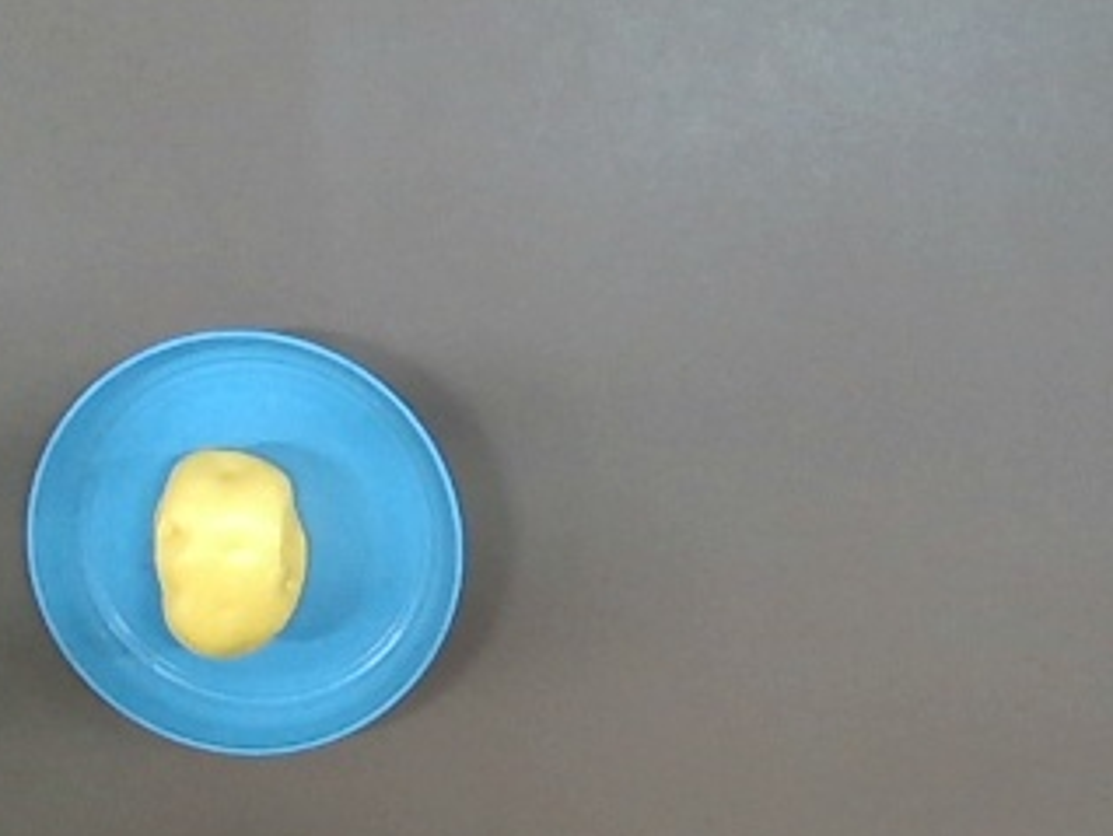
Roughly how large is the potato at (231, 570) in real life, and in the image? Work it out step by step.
Physical span: about 9.3 cm
Opposite edges: (231, 449), (231, 659)
Apparent span = 659 - 449 = 210 px
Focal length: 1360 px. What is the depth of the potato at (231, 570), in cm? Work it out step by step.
Distance = focal length * physical span / apparent span = 1360 * 9.3 / 210 = 60.2 cm
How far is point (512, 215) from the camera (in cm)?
61.0
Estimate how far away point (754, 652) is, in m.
0.646
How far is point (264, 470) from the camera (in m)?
0.599
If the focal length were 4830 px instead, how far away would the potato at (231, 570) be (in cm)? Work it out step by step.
Distance = focal length * physical span / apparent span = 4830 * 9.3 / 210 = 213.9 cm
